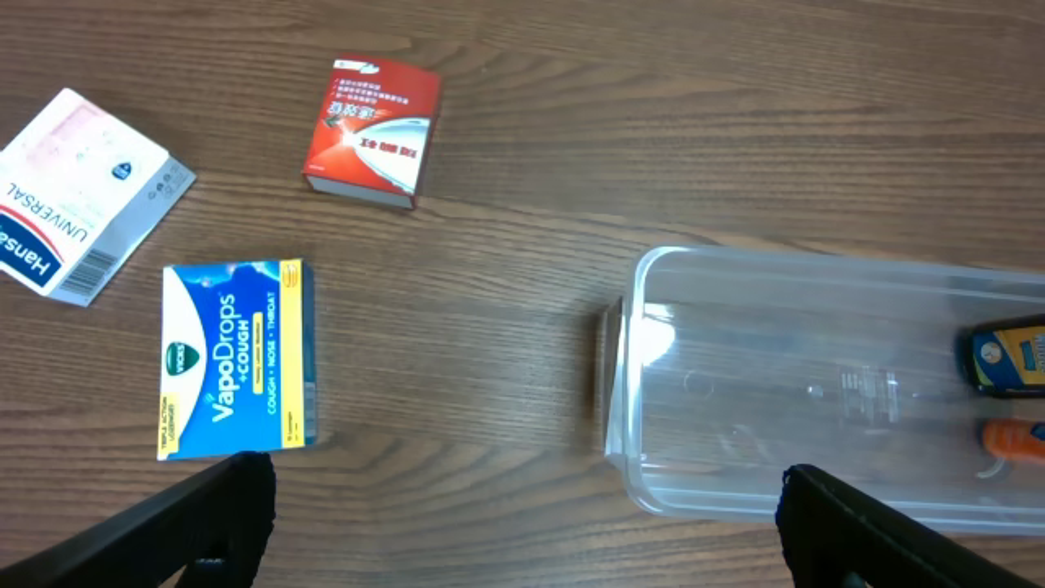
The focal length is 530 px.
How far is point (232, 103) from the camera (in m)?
0.36
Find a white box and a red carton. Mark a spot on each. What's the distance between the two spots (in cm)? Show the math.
White box: at (92, 182), depth ~ 31.0 cm
Red carton: at (376, 123), depth ~ 33.6 cm
Gap across the image ~ 16.7 cm
Depth gap = 33.6 - 31.0 = 2.6 cm
Total distance = sqrt(gap across the image**2 + depth gap**2) = sqrt(16.7**2 + 2.6**2) = 16.9 cm
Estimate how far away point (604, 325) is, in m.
0.36
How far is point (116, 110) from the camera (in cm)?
35.7
